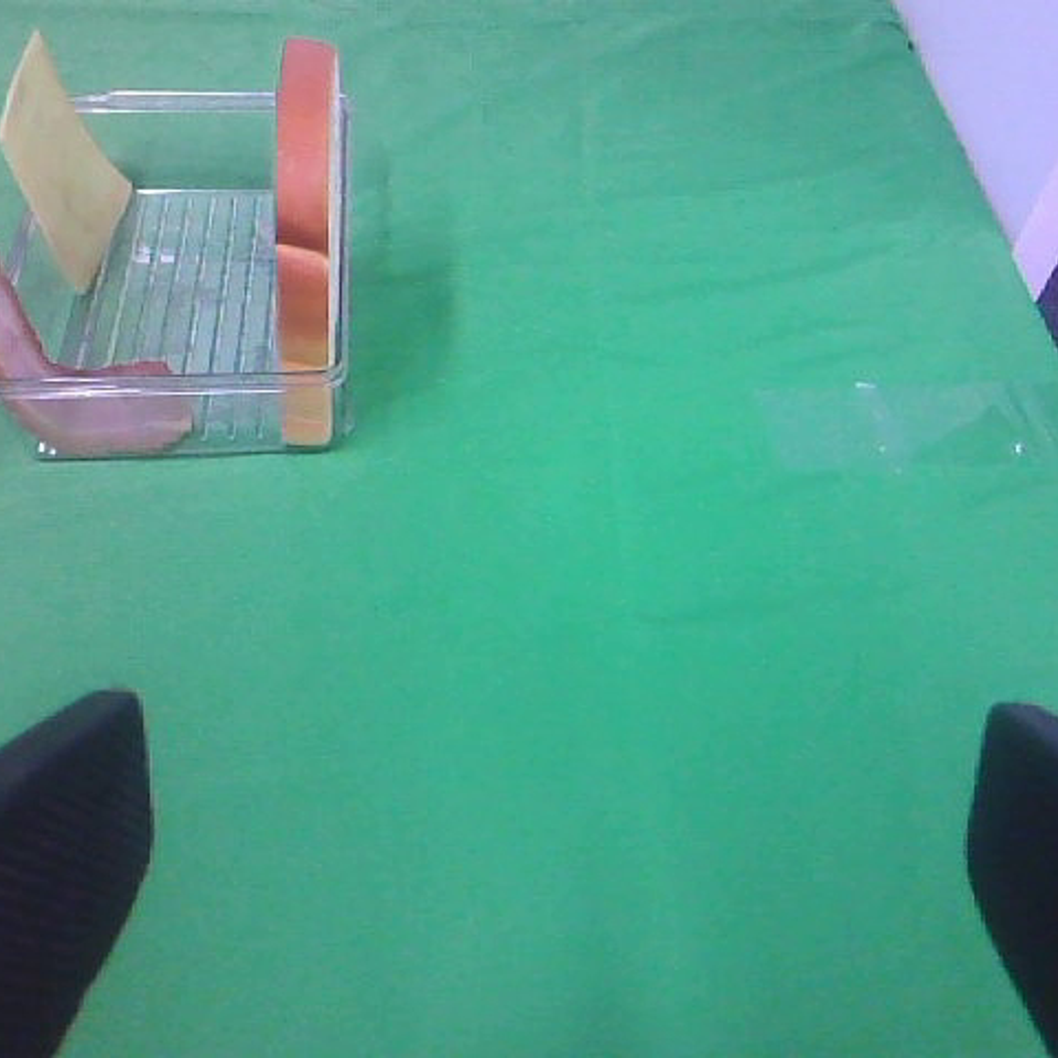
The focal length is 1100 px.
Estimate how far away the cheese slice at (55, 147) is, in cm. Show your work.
Actual span: about 8.8 cm
Endpoints: (16, 69), (107, 250)
Span in the image = sqrt((107 - 16)^2 + (250 - 69)^2) = 203 px
Depth = focal length * actual span / span in the image = 1100 * 8.8 / 203 = 47.7 cm
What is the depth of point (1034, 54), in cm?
57.4
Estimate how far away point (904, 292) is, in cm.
53.1
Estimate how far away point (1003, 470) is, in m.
0.461
